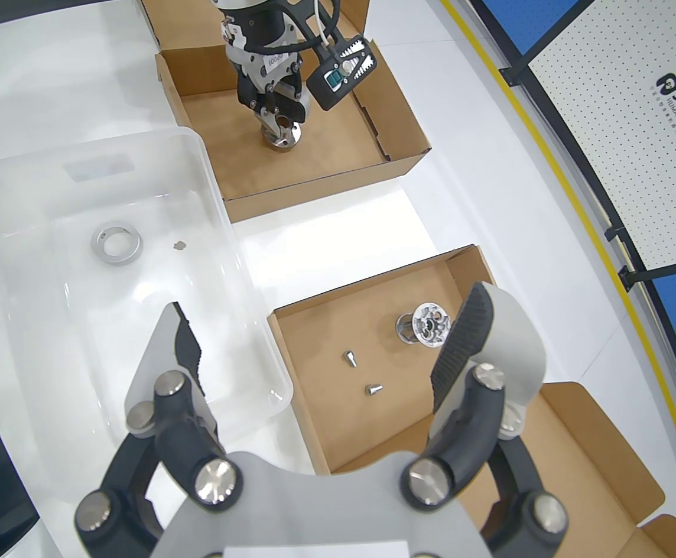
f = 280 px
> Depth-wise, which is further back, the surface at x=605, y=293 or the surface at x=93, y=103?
the surface at x=605, y=293
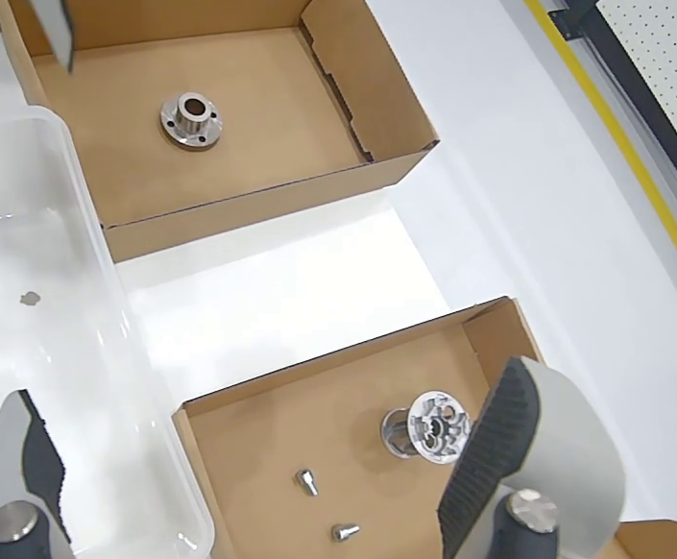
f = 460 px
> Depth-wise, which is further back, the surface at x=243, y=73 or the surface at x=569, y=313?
the surface at x=569, y=313
